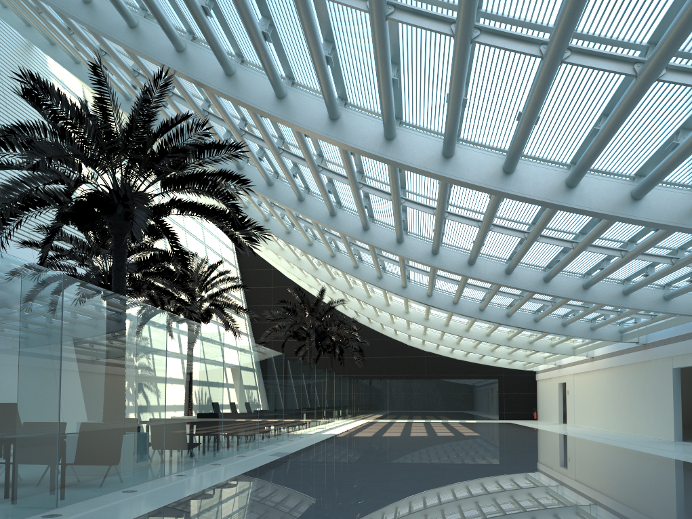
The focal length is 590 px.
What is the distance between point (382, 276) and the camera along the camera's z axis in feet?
71.0

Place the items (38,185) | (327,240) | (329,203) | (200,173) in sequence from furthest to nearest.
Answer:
(327,240)
(329,203)
(200,173)
(38,185)

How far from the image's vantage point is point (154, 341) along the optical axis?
9005mm

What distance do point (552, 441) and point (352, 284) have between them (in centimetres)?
1258

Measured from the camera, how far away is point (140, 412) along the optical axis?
834cm

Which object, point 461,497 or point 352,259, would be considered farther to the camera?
point 352,259

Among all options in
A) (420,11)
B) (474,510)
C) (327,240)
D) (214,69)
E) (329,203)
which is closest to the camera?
(474,510)

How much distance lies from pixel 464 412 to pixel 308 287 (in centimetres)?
1338

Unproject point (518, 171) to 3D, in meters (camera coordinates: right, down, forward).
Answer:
(2.62, -1.30, 9.40)

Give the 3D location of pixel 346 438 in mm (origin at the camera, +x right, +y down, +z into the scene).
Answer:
(23, 6032, 19462)

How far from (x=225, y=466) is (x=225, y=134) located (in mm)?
8313

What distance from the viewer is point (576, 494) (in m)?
7.57

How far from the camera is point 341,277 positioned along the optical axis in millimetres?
29127

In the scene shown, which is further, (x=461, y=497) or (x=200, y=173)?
(x=200, y=173)

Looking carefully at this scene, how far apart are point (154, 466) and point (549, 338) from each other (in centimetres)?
2194

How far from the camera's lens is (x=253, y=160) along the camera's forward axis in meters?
14.9

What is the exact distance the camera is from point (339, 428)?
85.0 ft

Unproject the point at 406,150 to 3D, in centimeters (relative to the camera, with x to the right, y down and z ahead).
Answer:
(94, -167, 969)

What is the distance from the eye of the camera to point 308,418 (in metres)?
21.4

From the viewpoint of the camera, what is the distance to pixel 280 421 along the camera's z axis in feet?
55.7

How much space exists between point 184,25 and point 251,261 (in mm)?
32198

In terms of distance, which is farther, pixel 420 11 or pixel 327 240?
pixel 327 240

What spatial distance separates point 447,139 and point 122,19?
5962mm
